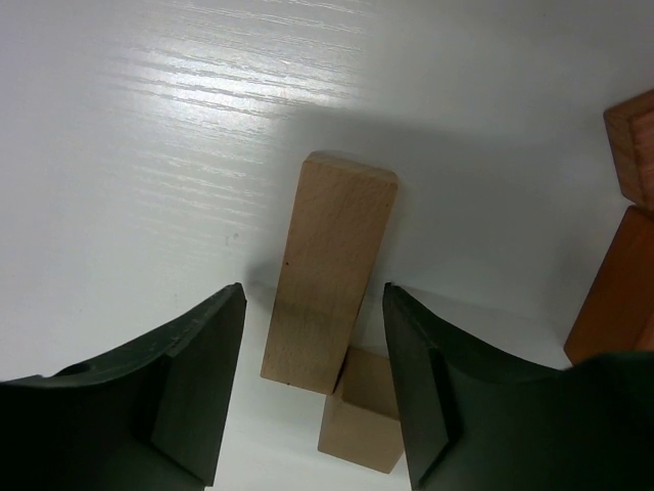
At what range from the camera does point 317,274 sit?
0.133m

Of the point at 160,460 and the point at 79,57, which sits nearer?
the point at 160,460

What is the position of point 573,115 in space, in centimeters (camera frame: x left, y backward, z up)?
(-7.2, -11.7, 3.9)

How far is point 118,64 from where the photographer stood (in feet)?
0.414

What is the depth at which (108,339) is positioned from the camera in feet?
0.584

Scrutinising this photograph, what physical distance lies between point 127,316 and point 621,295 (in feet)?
0.609

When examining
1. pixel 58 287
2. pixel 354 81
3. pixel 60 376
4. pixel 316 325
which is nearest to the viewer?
pixel 60 376

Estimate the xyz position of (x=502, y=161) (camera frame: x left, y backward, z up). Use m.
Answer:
(-0.054, -0.125, 0.027)

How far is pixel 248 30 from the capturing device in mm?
117

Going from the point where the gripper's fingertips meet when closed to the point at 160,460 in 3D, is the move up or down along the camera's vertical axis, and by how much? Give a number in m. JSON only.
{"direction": "down", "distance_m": 0.024}

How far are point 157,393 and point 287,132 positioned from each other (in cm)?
8.6

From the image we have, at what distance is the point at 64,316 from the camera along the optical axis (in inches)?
6.91

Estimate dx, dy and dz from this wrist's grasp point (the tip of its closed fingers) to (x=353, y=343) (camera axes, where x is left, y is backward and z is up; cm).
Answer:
(-1.6, -1.3, -2.1)

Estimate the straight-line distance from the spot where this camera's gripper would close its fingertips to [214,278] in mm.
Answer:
40

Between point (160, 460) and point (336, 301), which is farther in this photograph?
point (336, 301)

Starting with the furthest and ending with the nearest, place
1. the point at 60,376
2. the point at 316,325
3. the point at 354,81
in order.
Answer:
1. the point at 316,325
2. the point at 354,81
3. the point at 60,376

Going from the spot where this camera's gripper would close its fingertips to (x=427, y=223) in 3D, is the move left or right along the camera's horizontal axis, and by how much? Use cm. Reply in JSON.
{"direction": "right", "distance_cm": 4.0}

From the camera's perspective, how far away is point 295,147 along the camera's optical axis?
0.131 m

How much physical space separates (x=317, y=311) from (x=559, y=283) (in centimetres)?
8.6

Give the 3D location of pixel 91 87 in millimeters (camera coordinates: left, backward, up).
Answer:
(79, -130, 52)

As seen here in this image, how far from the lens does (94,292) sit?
167 millimetres

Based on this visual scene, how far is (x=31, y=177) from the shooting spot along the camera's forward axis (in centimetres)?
14.8

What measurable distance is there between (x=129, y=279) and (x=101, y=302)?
2.0 centimetres

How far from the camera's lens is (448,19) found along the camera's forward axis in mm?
110

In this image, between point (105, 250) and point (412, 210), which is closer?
point (412, 210)

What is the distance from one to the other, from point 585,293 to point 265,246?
11.6 centimetres

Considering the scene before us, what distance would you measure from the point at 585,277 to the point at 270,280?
0.371 feet
